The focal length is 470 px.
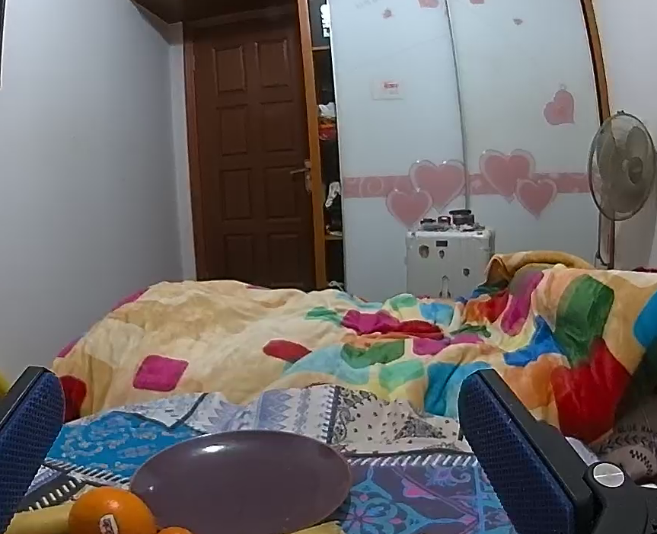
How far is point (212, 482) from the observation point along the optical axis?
39.8 centimetres

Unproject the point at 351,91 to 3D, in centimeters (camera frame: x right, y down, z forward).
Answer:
(12.8, -85.0, 219.7)

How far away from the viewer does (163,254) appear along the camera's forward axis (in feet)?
9.01

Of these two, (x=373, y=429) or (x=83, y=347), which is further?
(x=83, y=347)

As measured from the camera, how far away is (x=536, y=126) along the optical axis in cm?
207.6

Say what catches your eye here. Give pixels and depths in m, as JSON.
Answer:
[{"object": "patterned bedspread", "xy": [425, 510], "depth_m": 0.356}, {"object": "empty purple plate", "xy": [243, 483], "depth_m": 0.399}]

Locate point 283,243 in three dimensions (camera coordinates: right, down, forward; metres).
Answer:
(-0.277, -0.146, 2.905)

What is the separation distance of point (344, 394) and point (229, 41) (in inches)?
109.22

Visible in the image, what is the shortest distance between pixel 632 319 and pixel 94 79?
2.31 metres

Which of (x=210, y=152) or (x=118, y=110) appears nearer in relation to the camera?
(x=118, y=110)

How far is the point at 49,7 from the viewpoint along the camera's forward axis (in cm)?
154.9

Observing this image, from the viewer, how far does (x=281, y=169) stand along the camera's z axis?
2.85 metres

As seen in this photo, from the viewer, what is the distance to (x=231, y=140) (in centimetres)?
287.1

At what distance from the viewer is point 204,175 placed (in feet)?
9.62

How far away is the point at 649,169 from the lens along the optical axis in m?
1.57

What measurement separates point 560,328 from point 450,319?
15.85 inches

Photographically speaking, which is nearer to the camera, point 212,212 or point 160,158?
point 160,158

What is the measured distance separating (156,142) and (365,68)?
1.35 m
